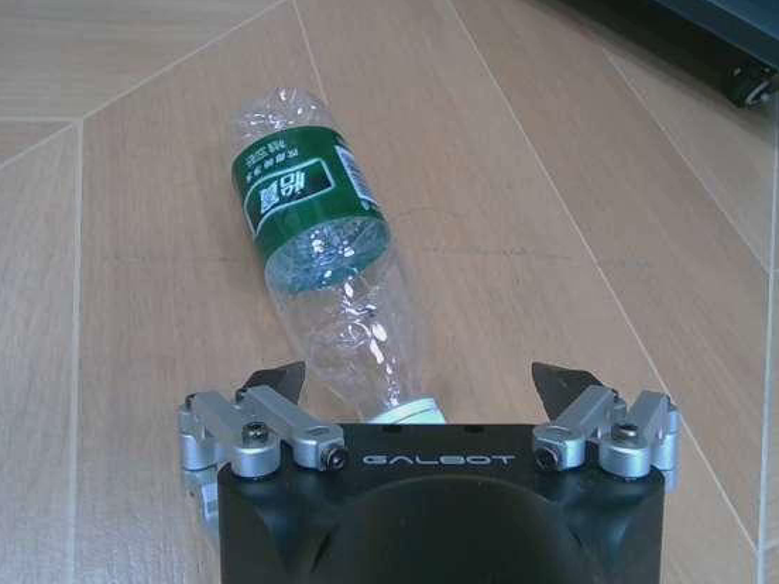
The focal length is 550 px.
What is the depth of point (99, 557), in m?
0.192
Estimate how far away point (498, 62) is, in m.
0.449
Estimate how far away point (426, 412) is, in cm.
21.6
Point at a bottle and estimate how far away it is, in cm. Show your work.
Position in the image: (335, 280)
Endpoints: (267, 286), (393, 244)
Size in pixels = sqrt((393 - 267)^2 + (286 - 244)^2) = 133 px
Real size ≈ 5.9 cm
Depth = focal length * real size / size in pixels = 550 * 5.9 / 133 = 24.4 cm
